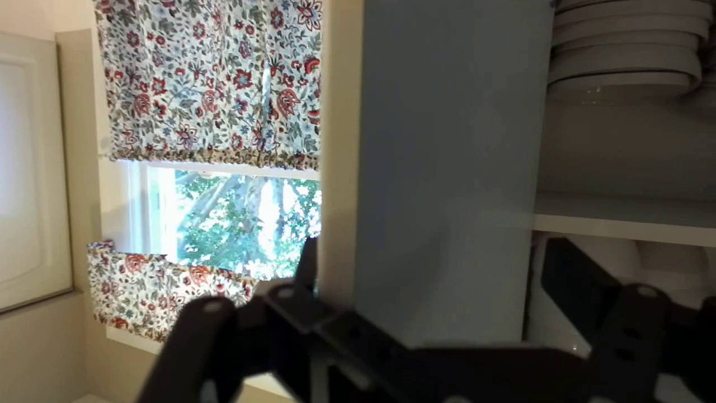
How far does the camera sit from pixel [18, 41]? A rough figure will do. 111 cm.
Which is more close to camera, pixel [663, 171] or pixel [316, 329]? Pixel [316, 329].
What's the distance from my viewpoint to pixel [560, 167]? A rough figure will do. 64 cm.
